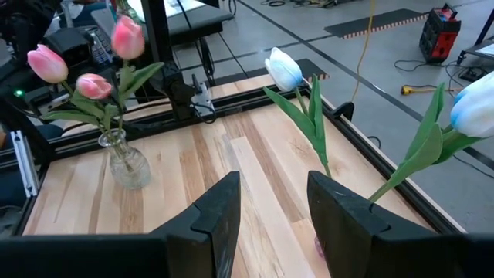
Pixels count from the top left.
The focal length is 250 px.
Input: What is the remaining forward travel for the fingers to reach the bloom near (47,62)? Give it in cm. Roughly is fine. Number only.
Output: 23
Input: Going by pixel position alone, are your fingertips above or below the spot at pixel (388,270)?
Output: above
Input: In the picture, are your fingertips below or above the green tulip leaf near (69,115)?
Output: below
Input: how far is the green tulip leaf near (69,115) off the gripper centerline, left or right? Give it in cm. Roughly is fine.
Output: 29 left
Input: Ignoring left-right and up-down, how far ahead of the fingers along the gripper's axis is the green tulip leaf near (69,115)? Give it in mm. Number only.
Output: 269
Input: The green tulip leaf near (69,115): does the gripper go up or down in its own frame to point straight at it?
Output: down
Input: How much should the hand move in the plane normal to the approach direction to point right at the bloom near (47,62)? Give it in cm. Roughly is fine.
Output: 27 left / 4 up
